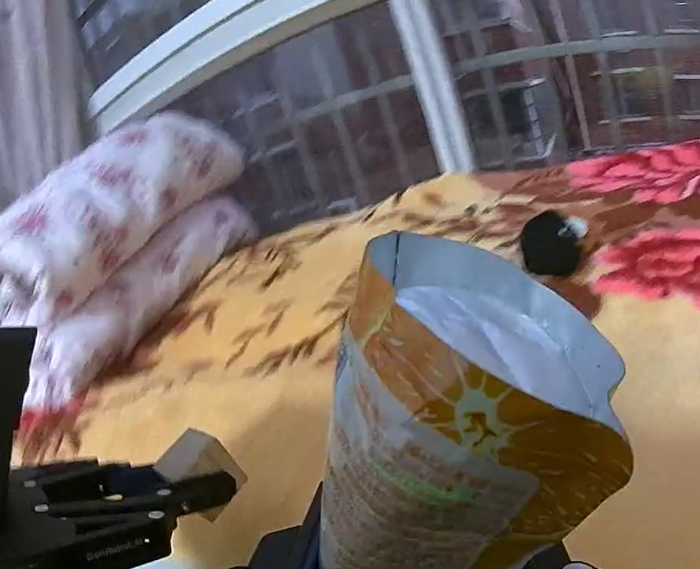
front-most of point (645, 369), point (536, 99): point (645, 369)
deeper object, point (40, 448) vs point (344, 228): point (344, 228)
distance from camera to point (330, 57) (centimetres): 91.1
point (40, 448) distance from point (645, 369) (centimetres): 62.5
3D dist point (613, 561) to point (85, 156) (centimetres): 90.2
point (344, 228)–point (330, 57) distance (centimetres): 40.7
